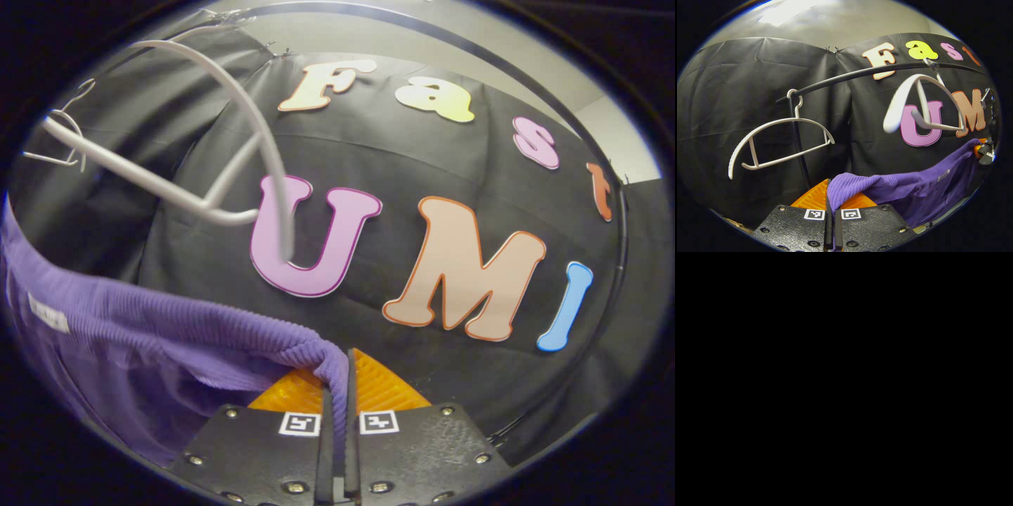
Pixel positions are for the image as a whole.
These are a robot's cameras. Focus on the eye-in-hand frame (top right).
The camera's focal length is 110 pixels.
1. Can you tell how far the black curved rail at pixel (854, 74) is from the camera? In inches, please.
8.4 in.
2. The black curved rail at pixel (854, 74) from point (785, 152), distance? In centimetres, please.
44.4 cm.
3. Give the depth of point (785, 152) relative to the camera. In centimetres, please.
43.5 cm.
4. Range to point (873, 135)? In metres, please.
0.707 m.
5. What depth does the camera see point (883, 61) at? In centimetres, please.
63.4 cm.
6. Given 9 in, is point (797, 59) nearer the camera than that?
No.
